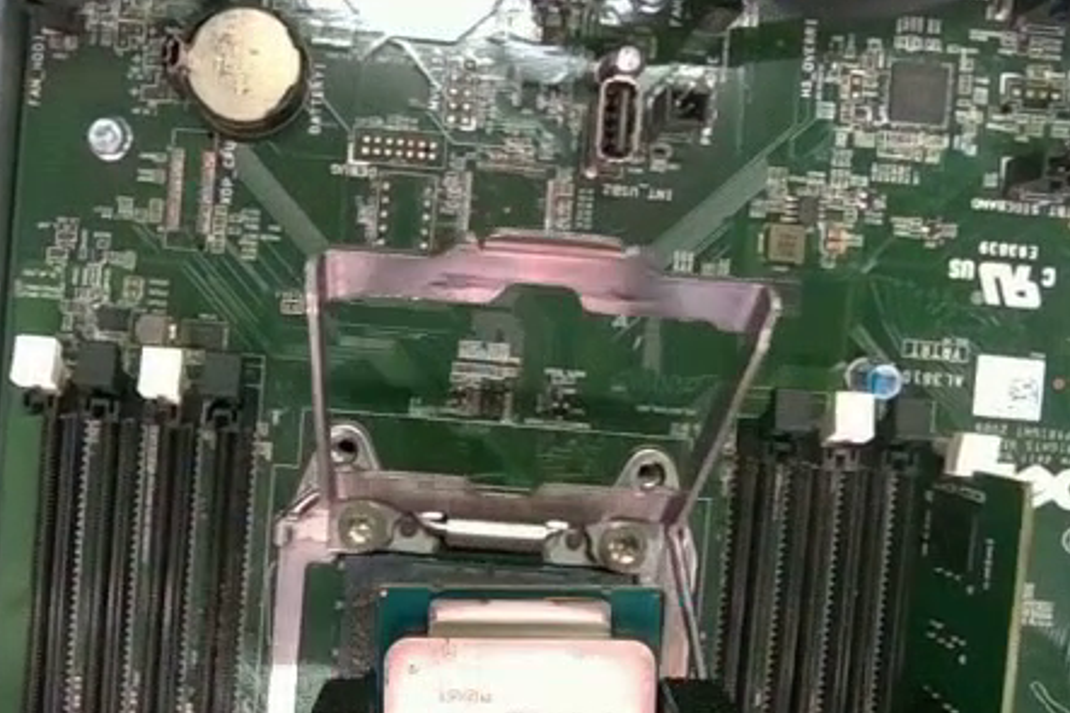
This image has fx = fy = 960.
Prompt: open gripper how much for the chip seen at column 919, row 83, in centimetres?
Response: Approximately 1.1 centimetres.

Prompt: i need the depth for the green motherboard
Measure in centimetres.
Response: Approximately 15.7 centimetres.

